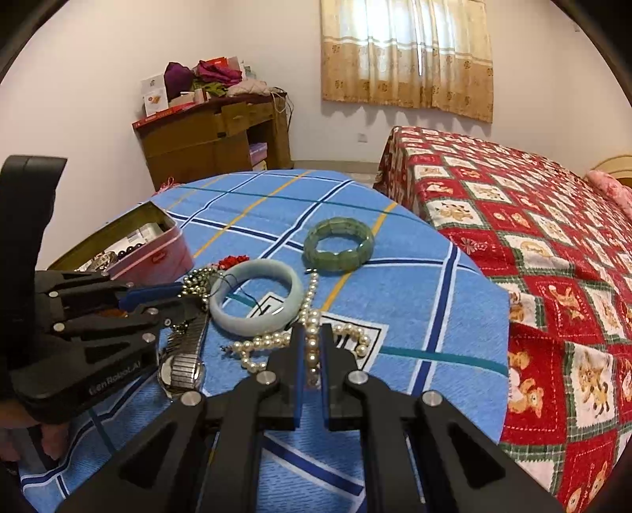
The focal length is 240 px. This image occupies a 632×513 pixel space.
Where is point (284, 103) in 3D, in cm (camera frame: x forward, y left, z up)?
(171.7, 20.6, 142.3)

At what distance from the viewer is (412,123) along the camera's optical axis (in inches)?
65.77

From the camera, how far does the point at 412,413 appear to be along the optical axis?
2.51 inches

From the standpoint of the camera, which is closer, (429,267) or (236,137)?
(429,267)

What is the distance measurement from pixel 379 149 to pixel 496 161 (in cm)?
152.5

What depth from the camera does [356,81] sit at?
149.5cm

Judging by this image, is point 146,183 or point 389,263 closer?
point 389,263

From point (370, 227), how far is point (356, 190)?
0.319 ft

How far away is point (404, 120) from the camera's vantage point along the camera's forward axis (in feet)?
5.489

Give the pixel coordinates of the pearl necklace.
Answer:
(276, 343)

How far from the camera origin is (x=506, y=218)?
0.259 meters

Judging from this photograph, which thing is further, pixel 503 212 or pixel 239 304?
pixel 503 212

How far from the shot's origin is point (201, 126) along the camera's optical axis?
0.975m

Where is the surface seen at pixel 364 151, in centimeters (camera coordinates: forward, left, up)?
(197.3, -50.8, 106.5)

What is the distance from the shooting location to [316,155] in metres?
2.104

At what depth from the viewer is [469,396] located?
0.284 ft

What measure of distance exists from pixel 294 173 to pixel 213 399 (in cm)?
36.5

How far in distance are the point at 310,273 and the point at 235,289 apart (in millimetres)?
65
